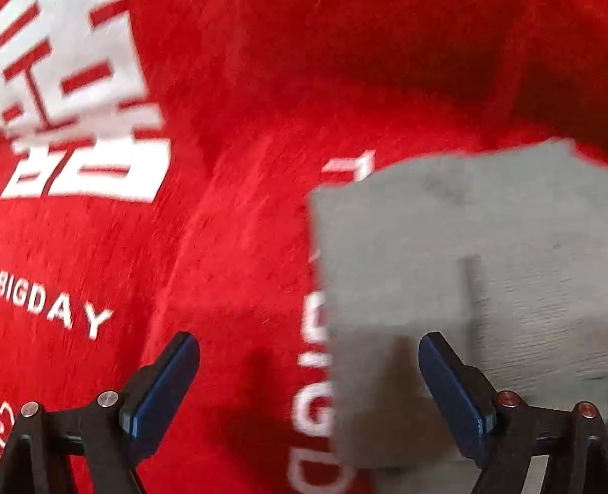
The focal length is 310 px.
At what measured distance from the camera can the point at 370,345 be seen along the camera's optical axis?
144mm

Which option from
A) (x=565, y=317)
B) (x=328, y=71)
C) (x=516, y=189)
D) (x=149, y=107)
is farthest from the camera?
(x=149, y=107)

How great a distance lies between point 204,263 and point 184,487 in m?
0.151

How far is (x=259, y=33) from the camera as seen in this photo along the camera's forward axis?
183 mm

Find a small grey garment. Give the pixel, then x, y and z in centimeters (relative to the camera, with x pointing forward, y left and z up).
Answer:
(530,269), at (14.1, -12.9, -1.3)

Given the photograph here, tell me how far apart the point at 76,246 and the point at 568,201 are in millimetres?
397

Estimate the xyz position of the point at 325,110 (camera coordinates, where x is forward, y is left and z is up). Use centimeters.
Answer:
(22.6, -1.6, 10.8)

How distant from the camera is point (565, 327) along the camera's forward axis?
0.397 ft

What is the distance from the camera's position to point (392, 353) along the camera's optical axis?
13.8cm

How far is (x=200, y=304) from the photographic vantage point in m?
0.191

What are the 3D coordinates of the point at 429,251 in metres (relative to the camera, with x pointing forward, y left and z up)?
(0.156, -0.067, -0.002)

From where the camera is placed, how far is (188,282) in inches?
8.03

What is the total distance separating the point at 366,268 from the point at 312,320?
40 mm

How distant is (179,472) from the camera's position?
0.137 meters

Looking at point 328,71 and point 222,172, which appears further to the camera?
point 222,172

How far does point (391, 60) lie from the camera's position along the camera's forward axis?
17.9cm

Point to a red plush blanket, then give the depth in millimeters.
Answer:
(256, 60), 202 millimeters

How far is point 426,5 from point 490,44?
48 millimetres

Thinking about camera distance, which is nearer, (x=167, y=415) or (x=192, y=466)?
(x=167, y=415)
